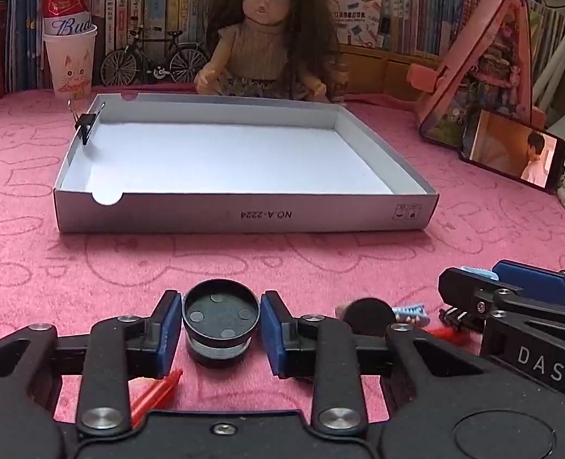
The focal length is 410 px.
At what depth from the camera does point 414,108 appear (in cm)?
60.2

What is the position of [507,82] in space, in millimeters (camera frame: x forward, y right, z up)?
(495, 334, 202)

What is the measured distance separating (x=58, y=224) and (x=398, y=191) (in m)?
0.299

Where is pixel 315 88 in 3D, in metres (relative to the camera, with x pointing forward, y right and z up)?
(0.525, 0.047, 0.189)

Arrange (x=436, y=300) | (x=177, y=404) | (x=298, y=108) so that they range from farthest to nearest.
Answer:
(x=298, y=108) → (x=436, y=300) → (x=177, y=404)

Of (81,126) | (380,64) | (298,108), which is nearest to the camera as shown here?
(81,126)

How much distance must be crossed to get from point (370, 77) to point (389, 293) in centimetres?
50.2

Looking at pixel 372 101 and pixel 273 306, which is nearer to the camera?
pixel 273 306

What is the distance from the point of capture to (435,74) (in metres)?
0.536

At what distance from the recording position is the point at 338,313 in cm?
23.0

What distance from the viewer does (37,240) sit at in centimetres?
24.3

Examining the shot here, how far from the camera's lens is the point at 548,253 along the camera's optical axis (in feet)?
1.162

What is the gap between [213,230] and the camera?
28.3cm

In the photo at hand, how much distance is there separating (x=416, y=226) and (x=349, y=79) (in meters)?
0.399

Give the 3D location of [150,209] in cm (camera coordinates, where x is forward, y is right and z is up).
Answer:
(26.0, -8.8, 1.3)

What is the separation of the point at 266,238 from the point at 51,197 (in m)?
0.176

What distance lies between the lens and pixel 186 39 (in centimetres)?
57.2

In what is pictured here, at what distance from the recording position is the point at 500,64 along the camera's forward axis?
0.481m

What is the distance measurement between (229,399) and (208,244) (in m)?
0.121

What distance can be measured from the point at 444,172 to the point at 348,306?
31.8cm

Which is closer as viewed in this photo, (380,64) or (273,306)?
(273,306)

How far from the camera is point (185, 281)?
24.4 cm

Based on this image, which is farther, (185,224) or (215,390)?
(185,224)
